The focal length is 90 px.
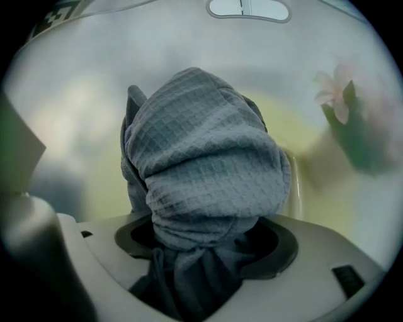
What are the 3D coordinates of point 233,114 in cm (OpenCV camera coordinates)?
(2.1, -3.2, 5.9)

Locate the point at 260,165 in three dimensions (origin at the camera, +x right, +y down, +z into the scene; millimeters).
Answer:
(37, 3, 55)

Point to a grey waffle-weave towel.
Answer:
(202, 164)

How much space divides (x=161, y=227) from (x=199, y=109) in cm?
8.3

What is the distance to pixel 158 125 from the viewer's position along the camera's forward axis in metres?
0.057

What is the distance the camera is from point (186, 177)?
52mm

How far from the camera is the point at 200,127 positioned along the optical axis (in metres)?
0.059

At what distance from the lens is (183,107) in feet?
0.185

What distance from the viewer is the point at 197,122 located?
0.195ft

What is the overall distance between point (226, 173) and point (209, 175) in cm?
1.0

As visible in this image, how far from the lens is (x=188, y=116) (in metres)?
0.058

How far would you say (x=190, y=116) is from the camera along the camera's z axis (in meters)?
0.058

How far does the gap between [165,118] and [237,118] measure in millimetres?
48

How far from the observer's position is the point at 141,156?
6.3 centimetres
